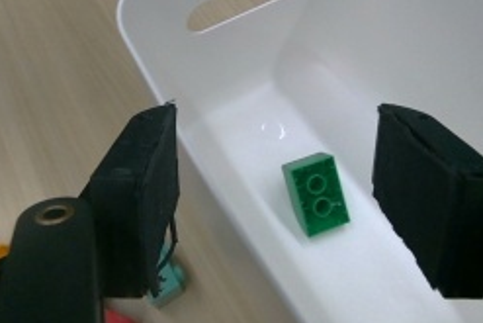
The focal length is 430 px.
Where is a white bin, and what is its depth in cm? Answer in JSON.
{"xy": [397, 28], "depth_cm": 28.5}
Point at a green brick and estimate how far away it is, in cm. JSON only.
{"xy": [311, 175], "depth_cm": 27.8}
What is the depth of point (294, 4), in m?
0.304
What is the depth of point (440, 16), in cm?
25.5
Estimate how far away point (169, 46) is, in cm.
25.9
